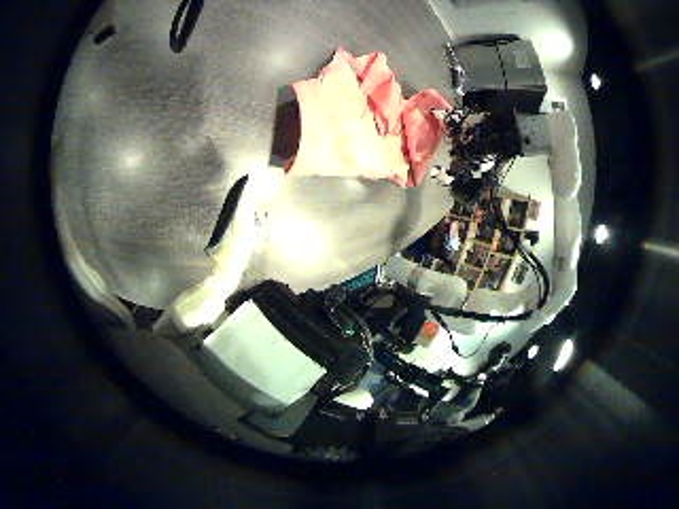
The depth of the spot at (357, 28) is 265 mm.
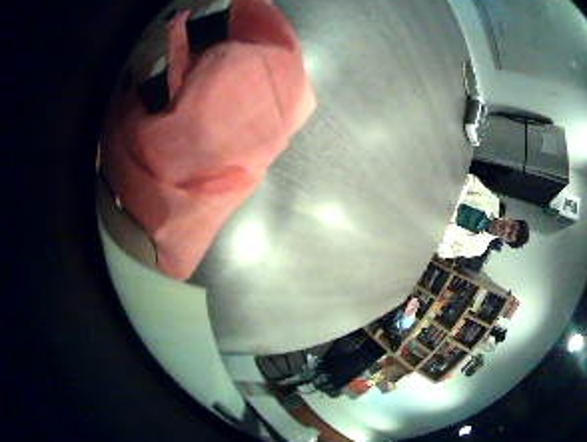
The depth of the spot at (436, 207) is 273 mm.
